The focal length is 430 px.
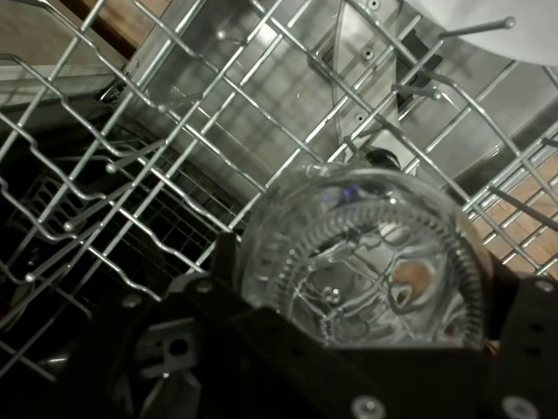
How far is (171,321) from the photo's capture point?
11.1 centimetres

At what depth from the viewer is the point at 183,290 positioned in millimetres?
115

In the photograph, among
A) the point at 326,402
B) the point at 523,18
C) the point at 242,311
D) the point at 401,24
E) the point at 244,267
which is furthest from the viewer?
the point at 401,24

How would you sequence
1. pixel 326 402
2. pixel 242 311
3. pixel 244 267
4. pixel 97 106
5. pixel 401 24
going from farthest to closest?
pixel 97 106, pixel 401 24, pixel 244 267, pixel 242 311, pixel 326 402

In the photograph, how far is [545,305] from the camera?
0.369ft

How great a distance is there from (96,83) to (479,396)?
2.309ft

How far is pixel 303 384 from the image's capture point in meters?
0.08

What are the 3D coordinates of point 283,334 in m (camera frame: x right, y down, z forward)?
(0.001, 0.027, 0.091)

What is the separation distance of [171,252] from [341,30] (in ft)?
0.65

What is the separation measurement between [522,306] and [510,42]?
18.1 cm

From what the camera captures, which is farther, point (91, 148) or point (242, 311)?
point (91, 148)

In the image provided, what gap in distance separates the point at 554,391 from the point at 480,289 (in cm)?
6.0

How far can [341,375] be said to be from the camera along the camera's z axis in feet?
0.25

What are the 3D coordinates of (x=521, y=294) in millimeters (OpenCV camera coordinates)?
(64, 23, 116)

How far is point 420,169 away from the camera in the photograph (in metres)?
0.32

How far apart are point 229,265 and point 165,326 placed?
0.03 meters

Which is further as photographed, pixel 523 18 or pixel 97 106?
pixel 97 106

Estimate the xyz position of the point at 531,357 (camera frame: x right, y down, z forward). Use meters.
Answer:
(0.050, 0.029, 0.086)

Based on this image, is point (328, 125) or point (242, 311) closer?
point (242, 311)

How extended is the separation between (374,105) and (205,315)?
23.4cm

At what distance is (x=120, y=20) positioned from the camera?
0.80 metres

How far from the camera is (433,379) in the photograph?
0.09 metres

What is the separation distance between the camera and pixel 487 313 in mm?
133
